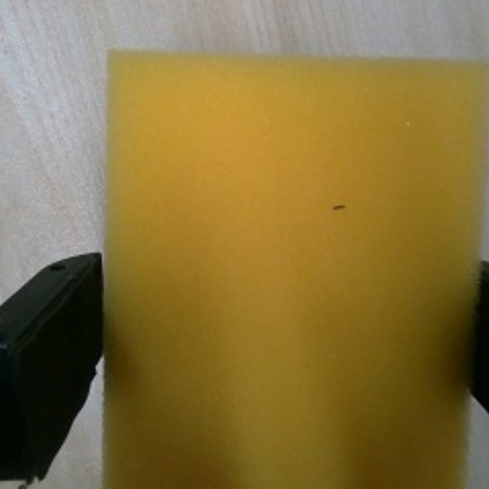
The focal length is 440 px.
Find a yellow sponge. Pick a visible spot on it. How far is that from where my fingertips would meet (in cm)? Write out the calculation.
Where the fingertips would meet: at (264, 270), depth ≈ 11.2 cm
Yellow sponge: at (294, 164), depth ≈ 6.8 cm
Forward = object depth - fingertip depth = 6.8 - 11.2 = -4.4 cm
Right of the fingertips ≈ 0.1 cm
Down from the fingertips ≈ -1.9 cm
Distance = sqrt(forward^2 + right^2 + down^2) = sqrt((-4.4)^2 + 0.1^2 + (-1.9)^2) = 4.8 cm
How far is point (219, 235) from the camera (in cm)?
7.0
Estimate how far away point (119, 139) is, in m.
0.070
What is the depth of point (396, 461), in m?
0.074
